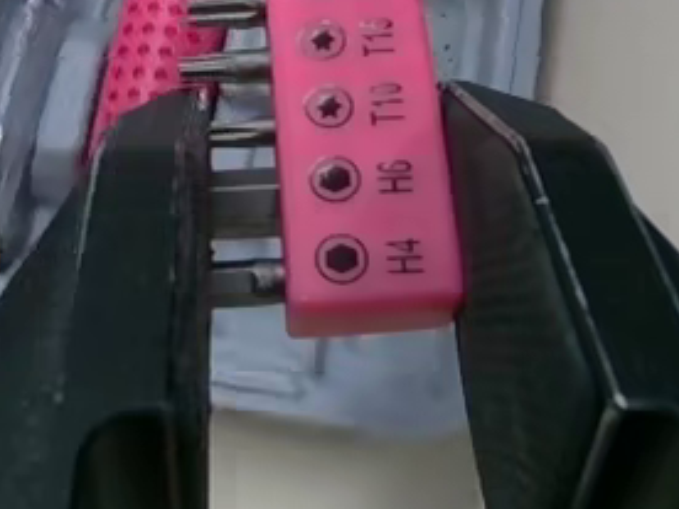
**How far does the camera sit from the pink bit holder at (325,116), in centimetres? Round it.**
9

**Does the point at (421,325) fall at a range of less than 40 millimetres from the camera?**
nope

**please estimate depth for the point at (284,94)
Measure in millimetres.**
94

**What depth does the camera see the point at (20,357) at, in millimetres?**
63

